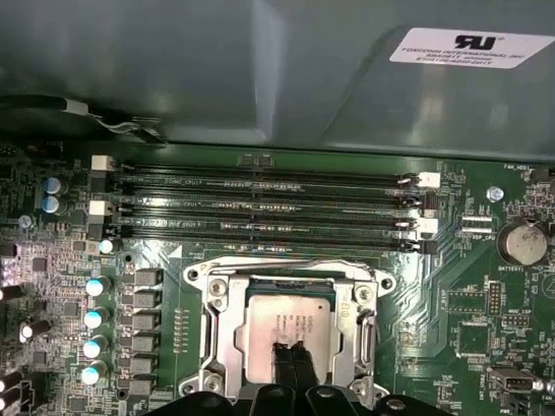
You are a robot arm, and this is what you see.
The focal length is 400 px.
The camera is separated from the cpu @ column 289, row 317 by 18.9 cm.
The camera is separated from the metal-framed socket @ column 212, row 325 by 19.0 cm.
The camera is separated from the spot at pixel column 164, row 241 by 19.6 cm.
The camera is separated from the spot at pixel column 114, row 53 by 11.0 cm.
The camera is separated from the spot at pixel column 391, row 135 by 17.4 cm.
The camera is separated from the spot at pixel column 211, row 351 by 18.9 cm.
